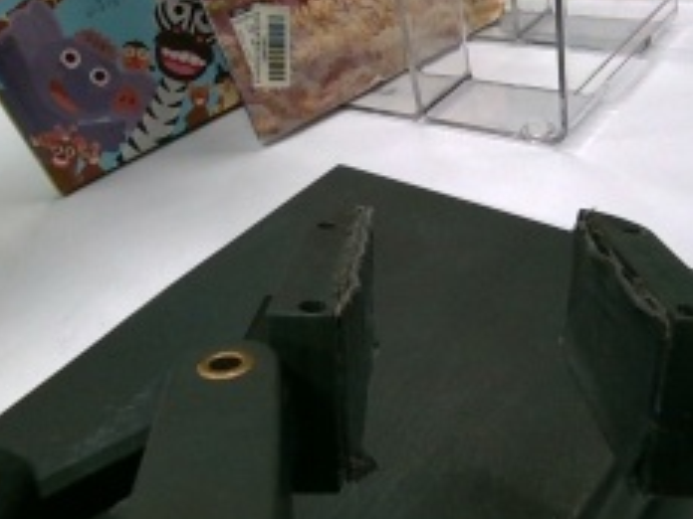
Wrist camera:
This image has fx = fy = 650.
[request] Pixel 345,132 is less than 10 in from camera, true? (yes/no)
[reply] no
[request] Depth of pixel 255,96 minus depth of pixel 70,290? Roughly is fine. Use a full sentence.
[reply] The depth of pixel 255,96 exceeds that of pixel 70,290 by 2 in.
[request] Find the depth of pixel 628,117. Roughly is fine. Use a full sentence.
[reply] The camera sees pixel 628,117 at a depth of 11 in.
